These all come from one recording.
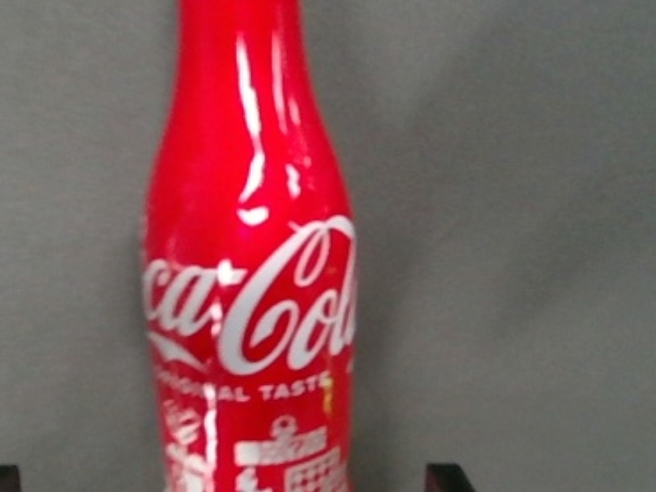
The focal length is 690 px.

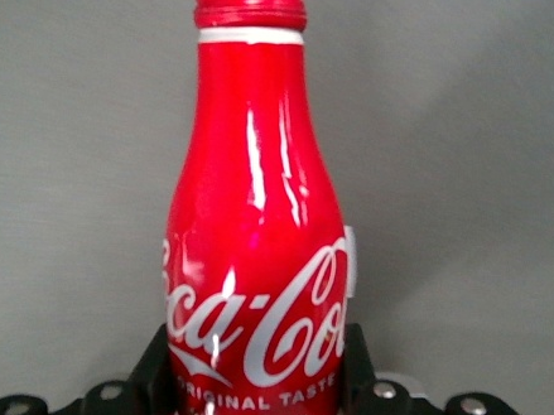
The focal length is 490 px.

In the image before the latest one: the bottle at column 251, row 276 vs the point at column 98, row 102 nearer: bottle at column 251, row 276
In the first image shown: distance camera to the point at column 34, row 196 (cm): 17.2
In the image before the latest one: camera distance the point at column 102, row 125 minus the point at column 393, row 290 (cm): -2.7
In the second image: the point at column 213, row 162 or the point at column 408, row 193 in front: point at column 213, row 162
